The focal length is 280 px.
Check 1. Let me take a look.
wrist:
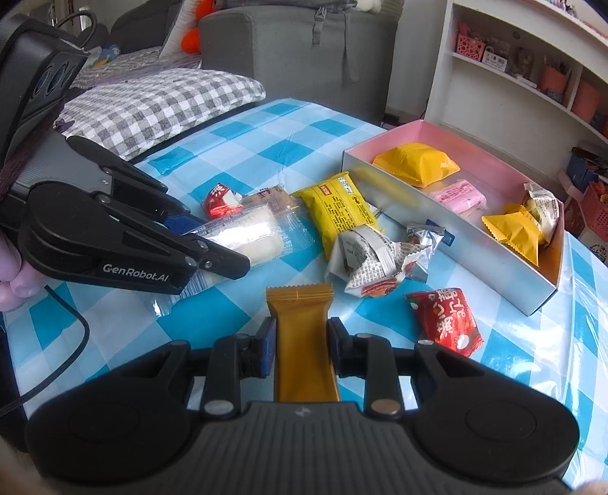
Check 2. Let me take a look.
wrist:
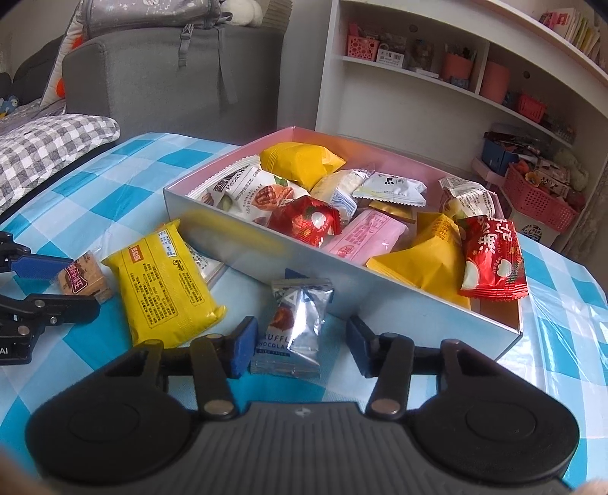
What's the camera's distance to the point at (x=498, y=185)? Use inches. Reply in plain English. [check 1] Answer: Looks like 12.6in.
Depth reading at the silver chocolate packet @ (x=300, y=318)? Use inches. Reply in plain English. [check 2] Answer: Estimated at 5.7in.
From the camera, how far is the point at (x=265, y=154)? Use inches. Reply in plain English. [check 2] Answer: The point at (x=265, y=154) sits about 9.5in away.
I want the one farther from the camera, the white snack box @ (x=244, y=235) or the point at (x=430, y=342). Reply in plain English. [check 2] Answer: My answer is the white snack box @ (x=244, y=235).
